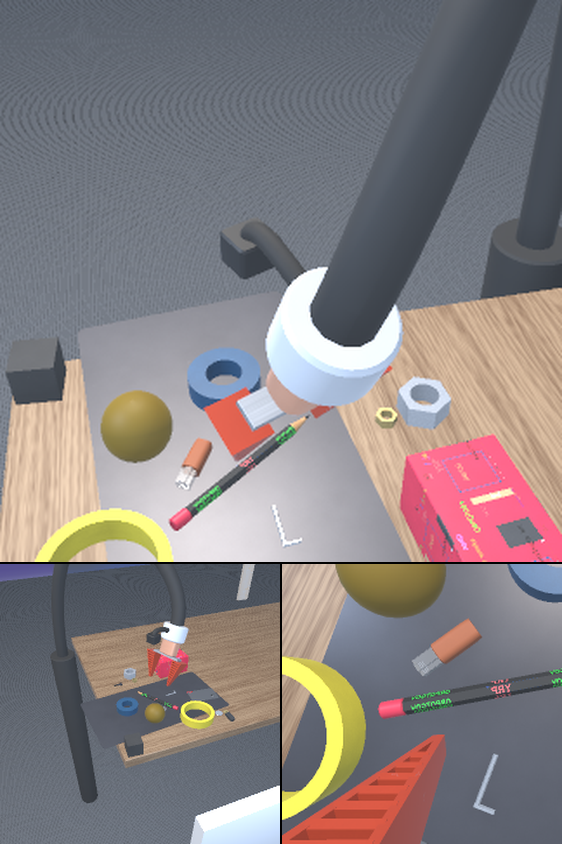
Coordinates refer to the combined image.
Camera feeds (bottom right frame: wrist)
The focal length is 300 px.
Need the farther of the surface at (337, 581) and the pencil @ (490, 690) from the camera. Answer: the surface at (337, 581)
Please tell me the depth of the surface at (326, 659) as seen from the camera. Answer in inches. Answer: 8.8 inches
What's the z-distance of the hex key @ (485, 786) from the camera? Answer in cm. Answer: 19.2 centimeters
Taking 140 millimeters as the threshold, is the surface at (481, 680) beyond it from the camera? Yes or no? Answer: yes
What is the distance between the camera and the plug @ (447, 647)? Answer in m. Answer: 0.184 meters
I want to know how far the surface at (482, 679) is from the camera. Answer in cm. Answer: 19.1 centimeters
